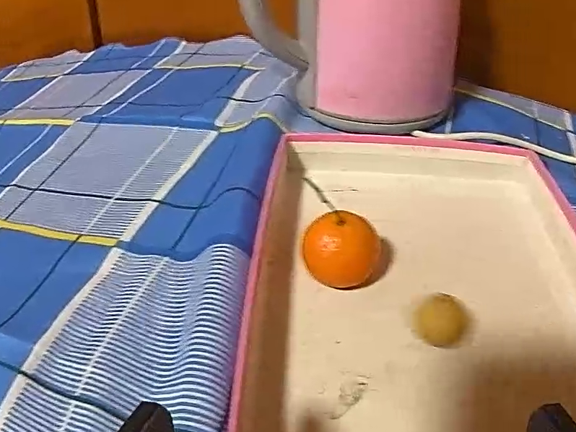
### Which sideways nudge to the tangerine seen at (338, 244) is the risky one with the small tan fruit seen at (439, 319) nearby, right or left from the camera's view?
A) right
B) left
A

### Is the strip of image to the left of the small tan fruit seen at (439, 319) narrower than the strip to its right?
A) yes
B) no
B

